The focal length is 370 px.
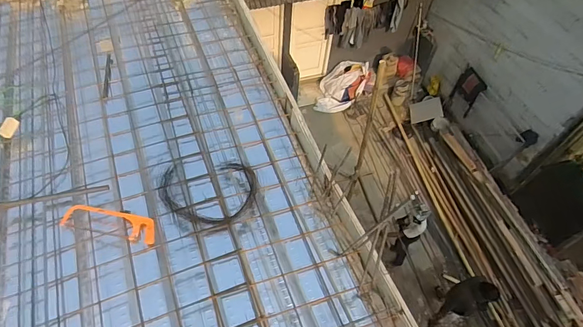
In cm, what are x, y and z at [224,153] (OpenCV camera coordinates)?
(-38.0, -5.4, 207.0)

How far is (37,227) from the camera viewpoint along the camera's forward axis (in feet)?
5.68

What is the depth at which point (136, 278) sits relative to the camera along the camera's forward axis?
157.1 centimetres

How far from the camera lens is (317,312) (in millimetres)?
1555

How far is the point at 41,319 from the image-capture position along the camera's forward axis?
4.957 feet

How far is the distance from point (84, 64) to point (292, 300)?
2072mm

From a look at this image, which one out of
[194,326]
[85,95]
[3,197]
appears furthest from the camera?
[85,95]

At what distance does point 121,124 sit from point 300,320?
1.48m

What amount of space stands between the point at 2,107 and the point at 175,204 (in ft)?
4.46

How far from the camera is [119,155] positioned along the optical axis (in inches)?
78.67

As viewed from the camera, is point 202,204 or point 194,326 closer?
point 194,326

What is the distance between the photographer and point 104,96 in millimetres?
2254

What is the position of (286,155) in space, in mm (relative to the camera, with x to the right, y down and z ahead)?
(-30, -49, 2129)

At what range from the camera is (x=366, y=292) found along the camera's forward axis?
5.264 feet

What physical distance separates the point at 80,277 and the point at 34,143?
92.3 cm

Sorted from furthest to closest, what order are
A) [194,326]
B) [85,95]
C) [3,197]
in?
[85,95], [3,197], [194,326]

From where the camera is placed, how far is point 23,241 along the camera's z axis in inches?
65.96

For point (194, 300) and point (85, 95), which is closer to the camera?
point (194, 300)

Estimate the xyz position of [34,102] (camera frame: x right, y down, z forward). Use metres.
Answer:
(-1.592, -0.377, 2.210)

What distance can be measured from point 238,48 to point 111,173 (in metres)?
1.30

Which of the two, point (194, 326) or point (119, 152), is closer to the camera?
point (194, 326)

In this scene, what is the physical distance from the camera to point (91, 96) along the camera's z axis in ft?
7.41

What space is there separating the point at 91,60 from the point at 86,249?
4.734ft
